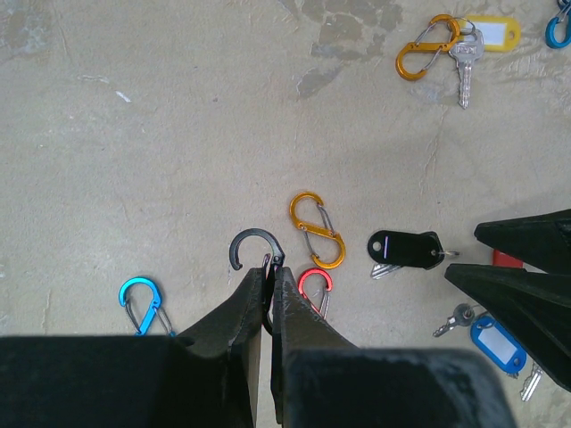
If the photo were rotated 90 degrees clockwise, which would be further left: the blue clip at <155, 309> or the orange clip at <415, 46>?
the blue clip
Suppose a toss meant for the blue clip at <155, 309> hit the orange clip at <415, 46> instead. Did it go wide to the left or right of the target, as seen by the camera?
right
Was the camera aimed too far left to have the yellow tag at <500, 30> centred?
yes
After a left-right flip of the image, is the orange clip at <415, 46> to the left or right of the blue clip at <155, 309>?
left
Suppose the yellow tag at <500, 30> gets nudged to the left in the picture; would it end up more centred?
yes
